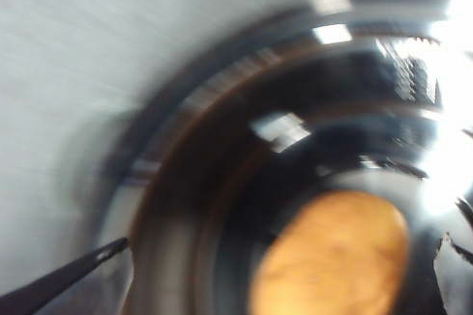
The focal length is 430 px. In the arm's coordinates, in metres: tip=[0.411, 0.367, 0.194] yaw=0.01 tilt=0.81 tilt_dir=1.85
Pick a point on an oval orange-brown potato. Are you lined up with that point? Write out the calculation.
Oval orange-brown potato: at (328, 277)
Going straight down, the gripper lands at: (320, 278)
Gap right in the picture ≈ 0.004 m
Gap up in the picture ≈ 0.001 m
Picture right, in the arm's axes = (cos(yaw), sin(yaw)) = (cos(0.01), sin(0.01)) = (1.000, 0.010)
Picture up, in the arm's axes = (-sin(yaw), cos(yaw)) = (-0.010, 1.000)
Move = gap right * picture right + gap up * picture up = 0.004 * (1.000, 0.010) + 0.001 * (-0.010, 1.000) = (0.004, 0.001) m
Goal = tip + move = (0.411, 0.367) + (0.004, 0.001) = (0.415, 0.368) m
Distance to move = sqrt(0.004^2 + 0.001^2) = 0.004 m
Lined up (within 0.02 m)? 0.004 < 0.02, so yes
